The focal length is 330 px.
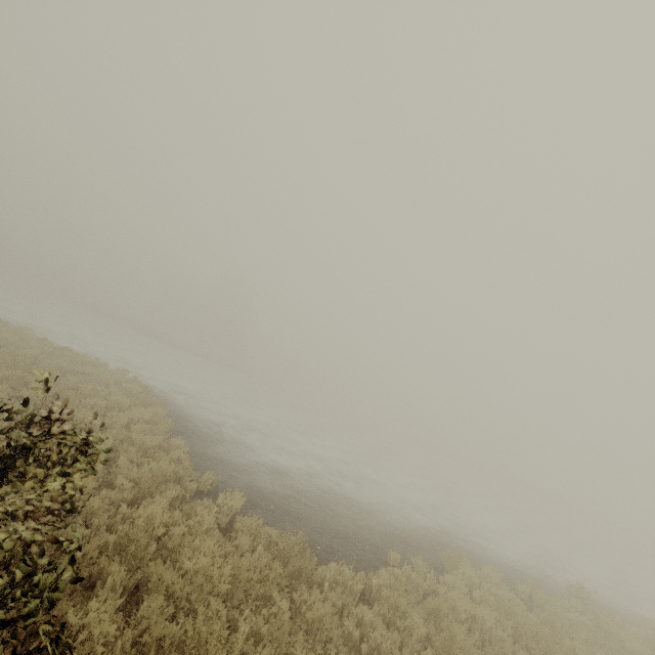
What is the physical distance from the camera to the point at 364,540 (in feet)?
29.9

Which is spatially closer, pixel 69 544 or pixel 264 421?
pixel 69 544

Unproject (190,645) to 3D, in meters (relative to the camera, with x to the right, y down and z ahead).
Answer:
(-1.49, 3.46, 3.56)

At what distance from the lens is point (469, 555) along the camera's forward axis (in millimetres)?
11414

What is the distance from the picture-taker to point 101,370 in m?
13.7

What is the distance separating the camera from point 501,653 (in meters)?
5.65

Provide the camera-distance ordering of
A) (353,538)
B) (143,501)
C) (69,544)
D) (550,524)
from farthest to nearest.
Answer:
1. (550,524)
2. (353,538)
3. (143,501)
4. (69,544)

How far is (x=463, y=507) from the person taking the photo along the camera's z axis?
2038 centimetres

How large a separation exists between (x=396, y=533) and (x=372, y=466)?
441 inches

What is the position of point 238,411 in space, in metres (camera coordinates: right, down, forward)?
(-5.60, 5.34, 20.72)

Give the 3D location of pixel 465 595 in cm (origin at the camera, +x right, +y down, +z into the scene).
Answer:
(339, 659, 806)

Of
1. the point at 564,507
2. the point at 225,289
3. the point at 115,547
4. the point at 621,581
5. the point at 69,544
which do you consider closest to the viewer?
the point at 69,544

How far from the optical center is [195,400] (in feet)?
60.6

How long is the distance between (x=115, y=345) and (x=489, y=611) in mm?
30201

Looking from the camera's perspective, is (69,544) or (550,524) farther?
(550,524)

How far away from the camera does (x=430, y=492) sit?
67.7 ft

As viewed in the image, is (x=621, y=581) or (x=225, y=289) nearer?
(x=621, y=581)

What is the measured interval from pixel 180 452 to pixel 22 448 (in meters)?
5.87

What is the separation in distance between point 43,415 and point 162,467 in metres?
4.81

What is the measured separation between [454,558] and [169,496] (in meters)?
7.89
